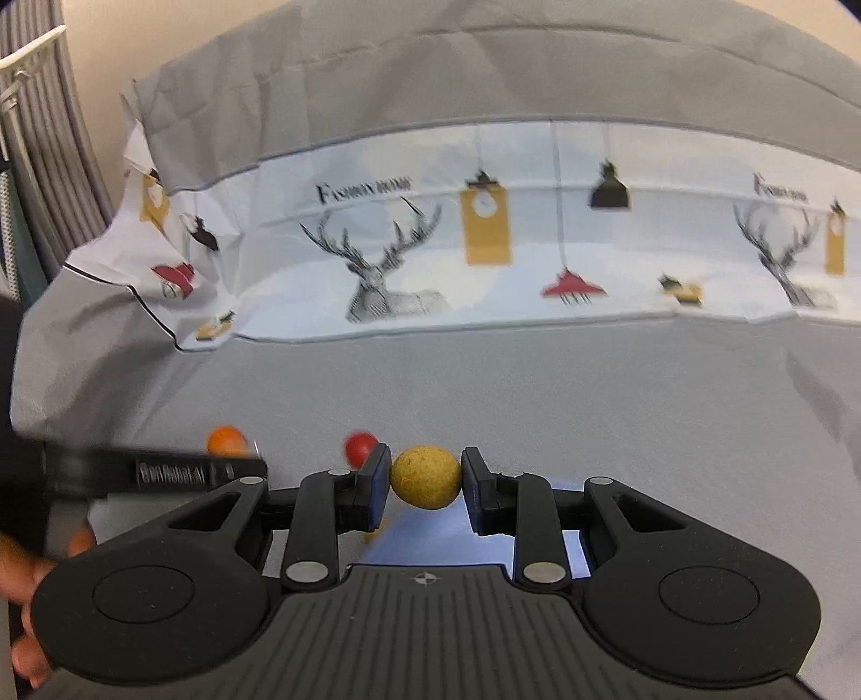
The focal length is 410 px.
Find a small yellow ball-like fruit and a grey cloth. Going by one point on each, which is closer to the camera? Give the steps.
Small yellow ball-like fruit: at (425, 472), depth: about 13.4 cm
Grey cloth: at (321, 71), depth: about 42.4 cm
Comparison: 13.4 < 42.4
Answer: small yellow ball-like fruit
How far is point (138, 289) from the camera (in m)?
0.41
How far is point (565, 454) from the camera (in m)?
0.31
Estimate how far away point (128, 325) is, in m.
0.39
